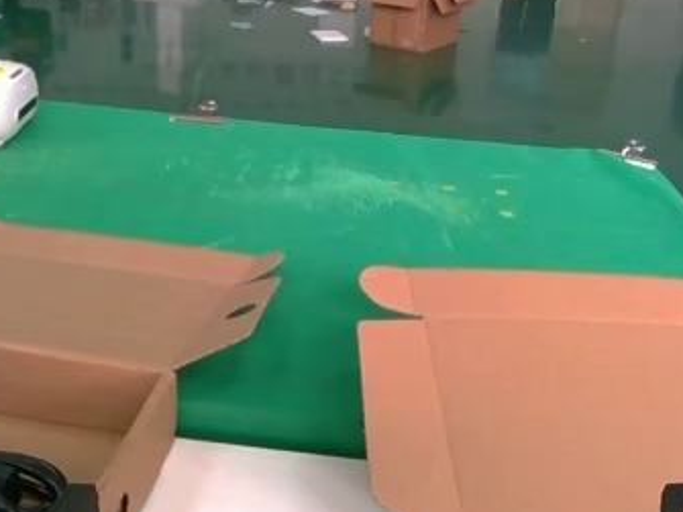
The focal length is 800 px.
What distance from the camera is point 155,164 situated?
0.87 meters

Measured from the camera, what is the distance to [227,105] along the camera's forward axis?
3378mm

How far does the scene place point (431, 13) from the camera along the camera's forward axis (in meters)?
4.02

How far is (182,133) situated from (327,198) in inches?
9.45

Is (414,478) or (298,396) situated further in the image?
(298,396)

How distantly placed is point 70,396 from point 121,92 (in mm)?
3121

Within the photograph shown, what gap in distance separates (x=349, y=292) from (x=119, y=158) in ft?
1.20

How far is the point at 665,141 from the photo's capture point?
3.32 meters

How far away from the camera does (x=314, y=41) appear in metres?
4.35

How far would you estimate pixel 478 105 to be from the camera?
356.3 centimetres

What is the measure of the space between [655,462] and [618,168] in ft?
1.92

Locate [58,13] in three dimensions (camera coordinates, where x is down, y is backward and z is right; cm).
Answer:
(-142.5, -456.6, -166.6)

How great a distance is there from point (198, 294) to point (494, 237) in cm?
29.4

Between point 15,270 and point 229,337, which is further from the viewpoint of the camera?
point 15,270

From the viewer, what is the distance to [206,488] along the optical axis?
1.573 feet

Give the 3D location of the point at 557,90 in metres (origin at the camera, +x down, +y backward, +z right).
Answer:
(-0.798, -3.807, 1.043)

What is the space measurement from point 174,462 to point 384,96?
323.4cm

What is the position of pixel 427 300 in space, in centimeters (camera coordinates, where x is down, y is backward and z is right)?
(2.8, -52.6, 5.6)

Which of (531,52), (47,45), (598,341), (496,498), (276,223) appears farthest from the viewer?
(531,52)

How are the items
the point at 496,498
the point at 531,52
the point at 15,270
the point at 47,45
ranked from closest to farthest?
the point at 496,498 → the point at 15,270 → the point at 47,45 → the point at 531,52

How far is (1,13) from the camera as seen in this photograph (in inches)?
176.06

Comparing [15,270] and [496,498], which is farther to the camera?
[15,270]

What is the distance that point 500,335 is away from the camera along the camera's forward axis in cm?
50.4
